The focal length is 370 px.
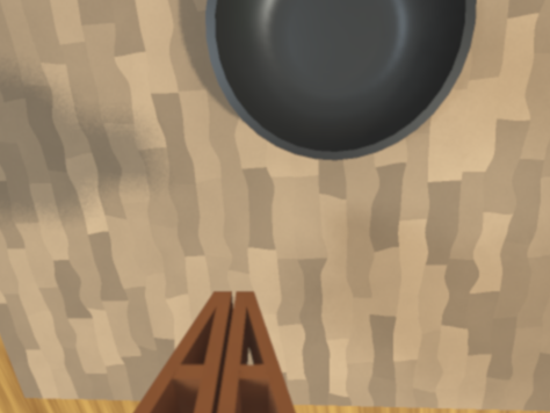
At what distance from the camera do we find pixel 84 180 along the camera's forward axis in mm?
161

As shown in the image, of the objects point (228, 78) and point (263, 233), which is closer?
point (228, 78)

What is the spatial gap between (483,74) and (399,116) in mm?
37

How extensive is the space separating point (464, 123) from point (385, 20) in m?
0.048

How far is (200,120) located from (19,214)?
0.098m

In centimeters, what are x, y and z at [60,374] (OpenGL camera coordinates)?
(-11.6, -9.1, -20.3)

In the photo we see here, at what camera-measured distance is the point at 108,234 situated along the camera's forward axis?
0.555 feet

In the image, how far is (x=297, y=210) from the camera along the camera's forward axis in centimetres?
15.5

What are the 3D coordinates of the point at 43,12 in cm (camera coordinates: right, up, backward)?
(-8.6, 7.2, -13.8)

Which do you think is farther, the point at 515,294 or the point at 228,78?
the point at 515,294

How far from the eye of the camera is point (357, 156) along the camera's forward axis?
0.124 metres

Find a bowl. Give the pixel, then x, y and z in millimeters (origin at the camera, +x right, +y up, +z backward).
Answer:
(338, 58), at (22, 52, -129)

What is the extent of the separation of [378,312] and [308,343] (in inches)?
1.49

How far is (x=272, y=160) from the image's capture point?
0.149 metres

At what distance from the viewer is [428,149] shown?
0.463 feet

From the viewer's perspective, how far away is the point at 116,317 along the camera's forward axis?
18.5cm

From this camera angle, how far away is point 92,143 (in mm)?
154
